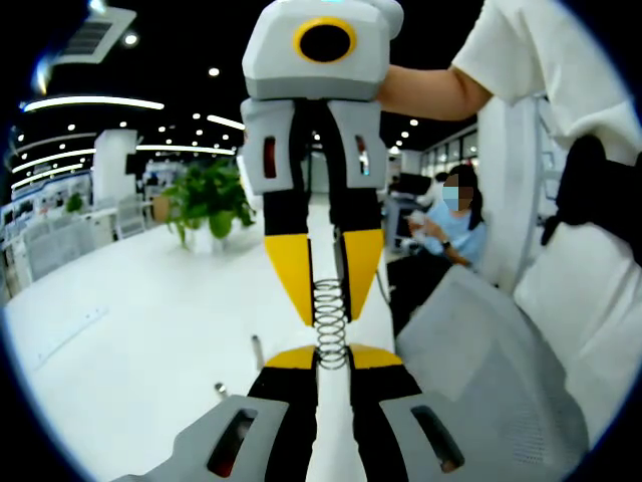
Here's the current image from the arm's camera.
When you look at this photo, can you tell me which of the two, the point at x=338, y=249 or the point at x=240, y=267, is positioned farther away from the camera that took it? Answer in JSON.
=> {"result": "point at x=240, y=267"}
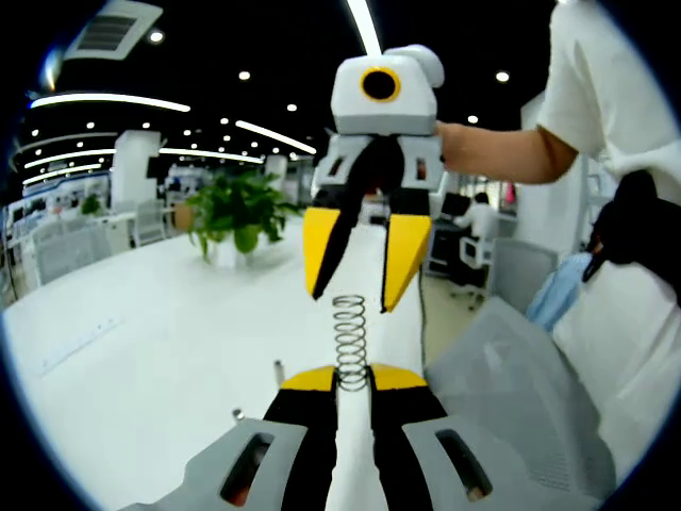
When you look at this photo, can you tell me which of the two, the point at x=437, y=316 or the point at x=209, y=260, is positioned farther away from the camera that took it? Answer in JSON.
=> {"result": "point at x=437, y=316"}
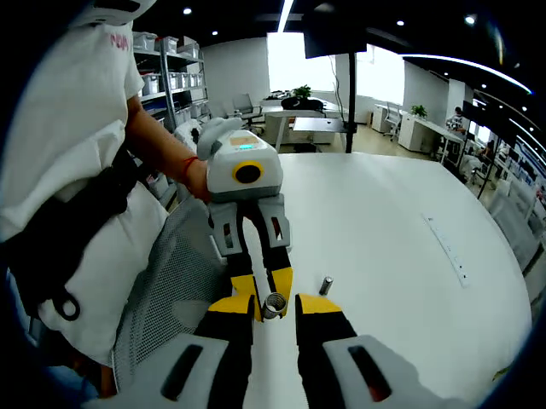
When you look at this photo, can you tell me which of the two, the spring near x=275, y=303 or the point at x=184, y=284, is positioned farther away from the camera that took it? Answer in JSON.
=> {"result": "point at x=184, y=284"}
